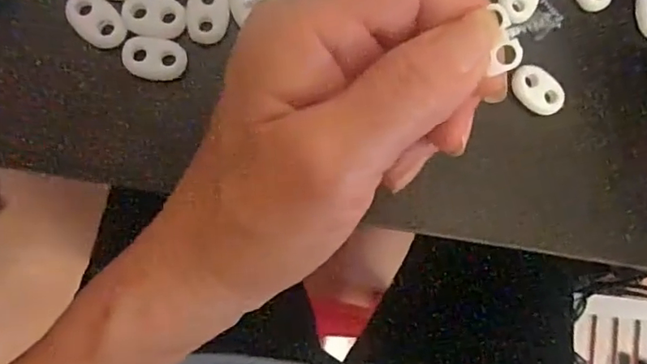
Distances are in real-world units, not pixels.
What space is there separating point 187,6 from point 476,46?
0.364 feet

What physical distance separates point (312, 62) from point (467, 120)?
0.183 ft

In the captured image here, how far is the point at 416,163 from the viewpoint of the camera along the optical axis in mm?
177

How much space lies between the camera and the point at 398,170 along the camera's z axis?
0.578 feet

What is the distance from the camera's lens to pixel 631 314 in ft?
2.28

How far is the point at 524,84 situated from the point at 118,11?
15.6cm

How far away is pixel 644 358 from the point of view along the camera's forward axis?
701 mm

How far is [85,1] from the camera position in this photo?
196 mm

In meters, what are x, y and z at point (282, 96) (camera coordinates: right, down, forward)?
(-0.010, -0.021, 0.136)

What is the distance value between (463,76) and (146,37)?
0.12 metres

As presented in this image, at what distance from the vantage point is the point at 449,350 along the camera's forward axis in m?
0.40

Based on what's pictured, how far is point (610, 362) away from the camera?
689 mm

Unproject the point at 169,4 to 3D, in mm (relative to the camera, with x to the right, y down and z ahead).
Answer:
(-56, -65, 199)

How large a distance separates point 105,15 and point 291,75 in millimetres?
98

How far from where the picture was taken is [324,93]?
138 millimetres

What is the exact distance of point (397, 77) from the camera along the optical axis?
0.13m

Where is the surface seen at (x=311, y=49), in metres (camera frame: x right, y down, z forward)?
(-0.003, -0.033, 0.137)

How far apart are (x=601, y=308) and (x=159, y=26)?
681 millimetres
